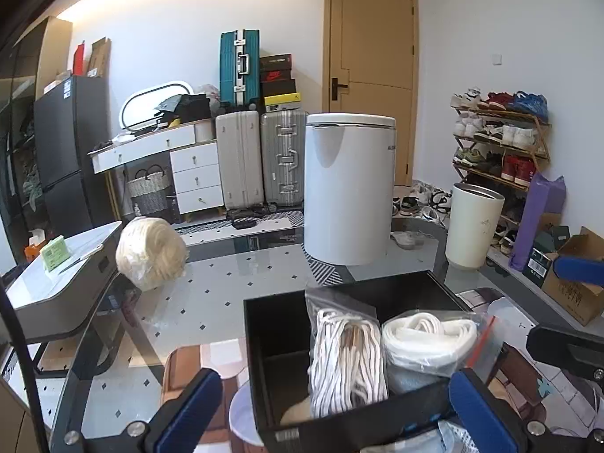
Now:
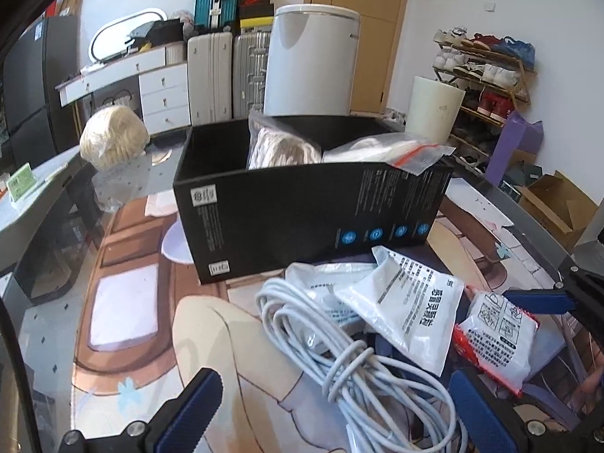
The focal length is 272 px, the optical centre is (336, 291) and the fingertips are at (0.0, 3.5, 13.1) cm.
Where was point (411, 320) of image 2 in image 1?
out of view
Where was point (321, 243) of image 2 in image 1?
[388, 435]
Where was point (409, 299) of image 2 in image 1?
out of view
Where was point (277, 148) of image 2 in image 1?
[340, 344]
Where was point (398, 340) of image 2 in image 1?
out of view
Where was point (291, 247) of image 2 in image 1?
[362, 442]
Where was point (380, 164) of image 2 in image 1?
[447, 377]
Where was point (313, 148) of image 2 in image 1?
[372, 324]
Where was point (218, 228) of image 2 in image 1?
[299, 445]
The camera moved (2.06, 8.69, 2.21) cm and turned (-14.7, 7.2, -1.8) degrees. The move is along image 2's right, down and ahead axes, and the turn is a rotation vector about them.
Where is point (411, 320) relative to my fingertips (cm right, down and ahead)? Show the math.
Match in image 1: out of view, so can't triangulate
Depth ≈ 13.6 cm
Right of the camera = (x − centre x) × depth ÷ focal length = (411 − 336) × 13.6 ÷ 272 = 3.8 cm
Down from the camera = (y − centre y) × depth ÷ focal length = (320 − 291) × 13.6 ÷ 272 = 1.4 cm
Offset = (right, down, depth) − fingertips = (3.8, 1.4, 13.6) − (0.0, 3.5, 13.1) = (3.8, -2.1, 0.5) cm
Would the fingertips close on that exact spot? maybe
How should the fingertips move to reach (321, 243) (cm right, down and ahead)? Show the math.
Match in image 1: (388, 435)
Lens distortion: too large to triangulate
Depth ≈ 17.0 cm
Right of the camera = (x − centre x) × depth ÷ focal length = (321 − 336) × 17.0 ÷ 272 = -0.9 cm
Down from the camera = (y − centre y) × depth ÷ focal length = (243 − 291) × 17.0 ÷ 272 = -3.0 cm
Offset = (right, down, depth) − fingertips = (-0.9, -3.0, 17.0) − (0.0, 3.5, 13.1) = (-0.9, -6.5, 3.9) cm
Would the fingertips close on that exact spot? no
